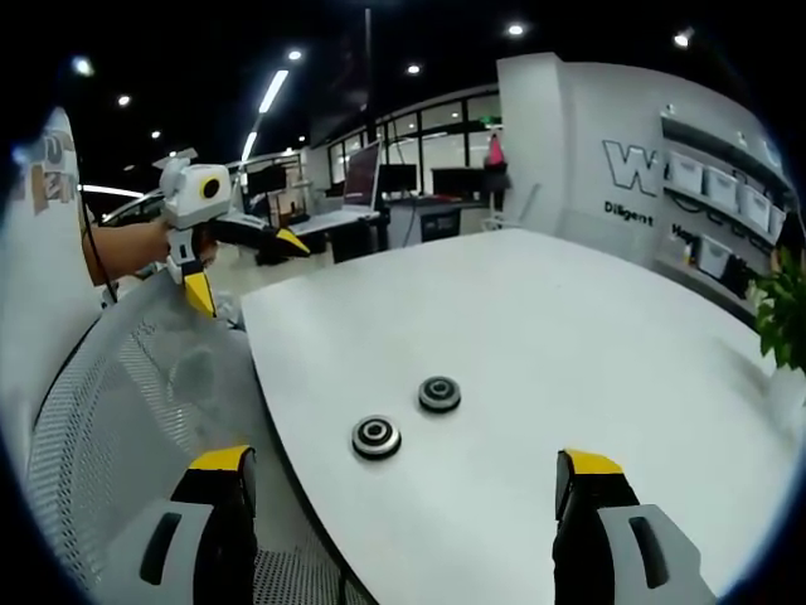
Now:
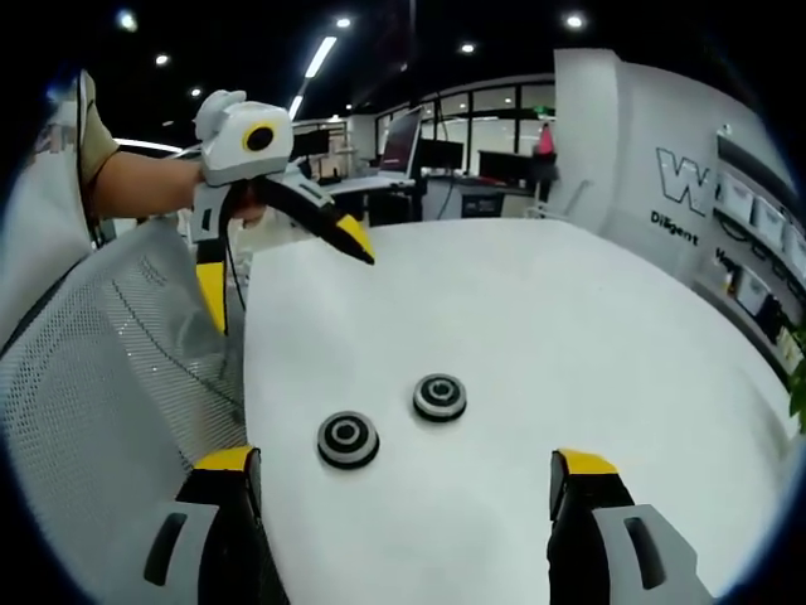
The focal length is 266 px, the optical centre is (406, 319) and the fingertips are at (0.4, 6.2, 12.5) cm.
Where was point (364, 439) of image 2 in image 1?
[390, 434]
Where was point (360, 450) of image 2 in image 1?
[388, 443]
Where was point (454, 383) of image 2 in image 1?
[449, 382]
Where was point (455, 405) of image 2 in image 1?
[452, 398]
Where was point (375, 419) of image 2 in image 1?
[391, 418]
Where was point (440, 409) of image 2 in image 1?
[440, 402]
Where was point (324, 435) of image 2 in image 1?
[357, 434]
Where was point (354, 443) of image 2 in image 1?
[382, 438]
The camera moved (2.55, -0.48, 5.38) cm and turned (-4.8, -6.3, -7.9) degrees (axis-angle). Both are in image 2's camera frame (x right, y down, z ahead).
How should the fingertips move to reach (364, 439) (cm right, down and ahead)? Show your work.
Match in image 1: (390, 434)
Lens distortion: small
Corrected for the turn = (390, 434) rotated by (4.8, 6.3, 7.9) degrees = (406, 407)
Parallax in x = 406 − 364 = 42 px
Pixels from centre = 406 − 406 = 0 px
Depth = (focal length × move right − pixels from centre × move ahead) / parallax = (266 × 2.55 − 0 × 5.38) / 42 = (678.3 − 0) / 42 = 678.3 / 42 = 16.1 cm
Right of the camera ≈ -2.7 cm
Down from the camera ≈ 7.8 cm
Offset = (right, down, depth) − fingertips = (-2.7, 7.8, 16.1) − (0.4, 6.2, 12.5) = (-3.1, 1.6, 3.6) cm
Would closing now pinch that exact spot? no
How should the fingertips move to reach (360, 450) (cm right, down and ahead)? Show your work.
Match in image 1: (388, 443)
Lens distortion: small
Corrected for the turn = (388, 443) rotated by (4.8, 6.3, 7.9) degrees = (403, 415)
Parallax in x = 403 − 360 = 43 px
Pixels from centre = 403 − 406 = -3 px
Depth = (focal length × move right − pixels from centre × move ahead) / parallax = (266 × 2.55 − (-3) × 5.38) / 43 = (678.3 − (-16.14)) / 43 = 694.44 / 43 = 16.1 cm
Right of the camera ≈ -3.0 cm
Down from the camera ≈ 8.7 cm
Offset = (right, down, depth) − fingertips = (-3.0, 8.7, 16.1) − (0.4, 6.2, 12.5) = (-3.4, 2.5, 3.6) cm
Would closing now pinch that exact spot? no
